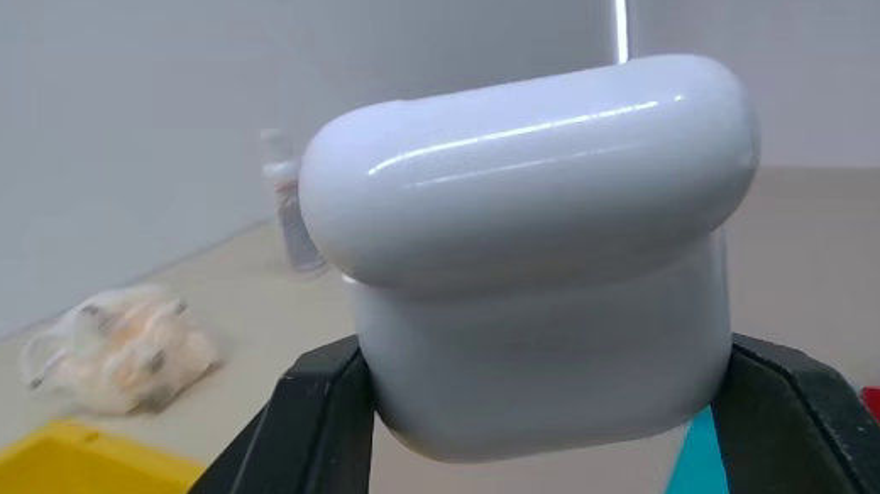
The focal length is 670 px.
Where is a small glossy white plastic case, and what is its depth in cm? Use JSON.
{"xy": [532, 259], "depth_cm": 7.2}
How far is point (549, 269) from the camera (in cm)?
7.4
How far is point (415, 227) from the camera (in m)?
0.070
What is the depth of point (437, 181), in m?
0.069
